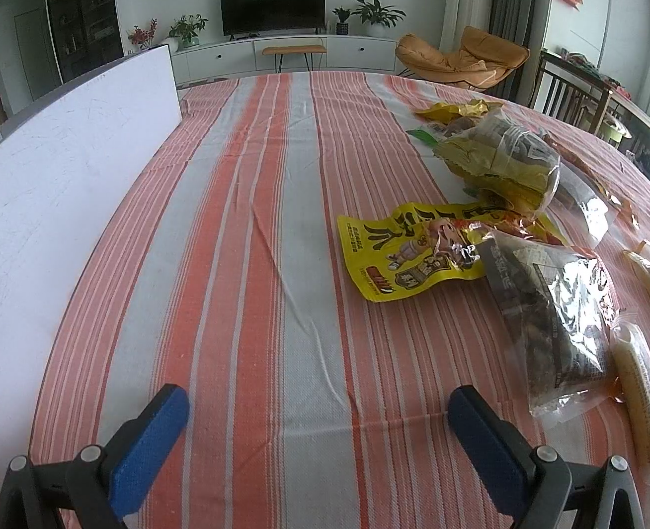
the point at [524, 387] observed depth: 4 in
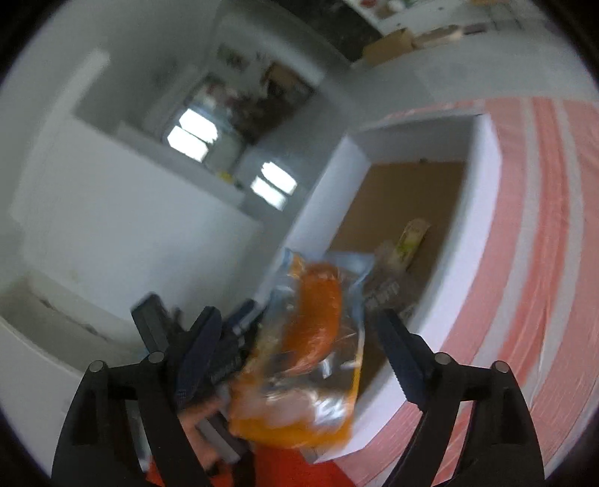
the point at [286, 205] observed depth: 84 in
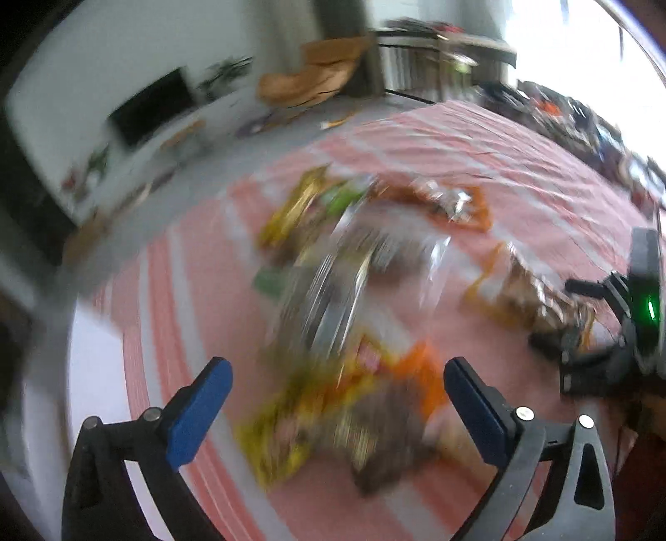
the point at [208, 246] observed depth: 14 in
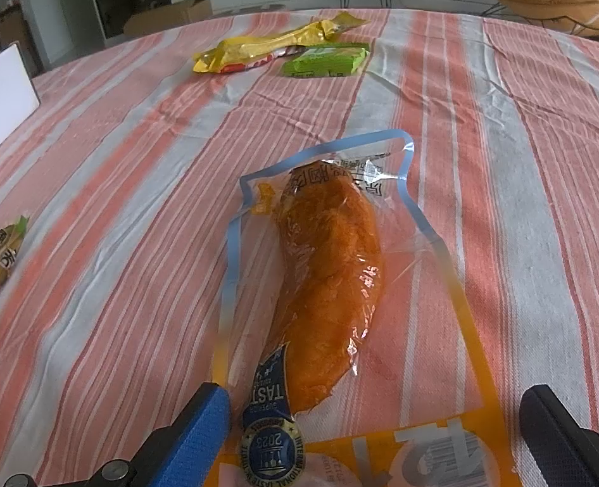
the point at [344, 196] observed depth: 6 in
